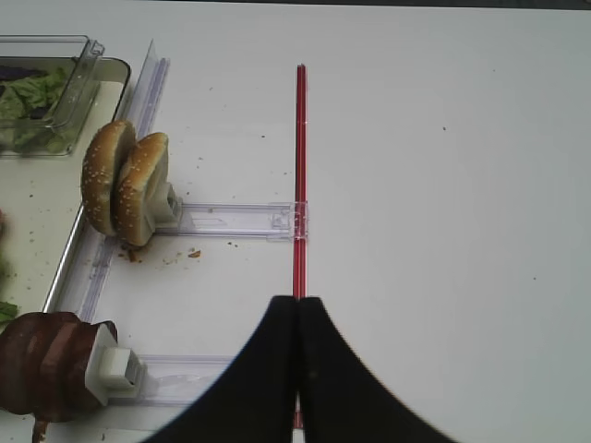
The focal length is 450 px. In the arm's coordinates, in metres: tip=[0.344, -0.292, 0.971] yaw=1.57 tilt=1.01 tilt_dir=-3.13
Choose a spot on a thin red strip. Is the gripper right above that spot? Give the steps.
Thin red strip: at (300, 166)
Going straight down, the gripper lands at: (303, 440)
Error right in the image ≈ -0.001 m
Error up in the image ≈ 0.235 m
Image right, in the arm's axes = (cos(yaw), sin(yaw)) = (cos(1.57), sin(1.57)) = (0.001, 1.000)
Image up, in the arm's axes = (-sin(yaw), cos(yaw)) = (-1.000, 0.001)
Move = error right × image right + error up × image up = -0.001 × (0.001, 1.000) + 0.235 × (-1.000, 0.001) = (-0.235, -0.001) m
Target = tip + move = (0.344, -0.292) + (-0.235, -0.001) = (0.109, -0.293) m
Distance to move = √((-0.235)² + (-0.001)²) = 0.235 m
Lined up (within 0.02 m)? 0.235 ≥ 0.02, so no
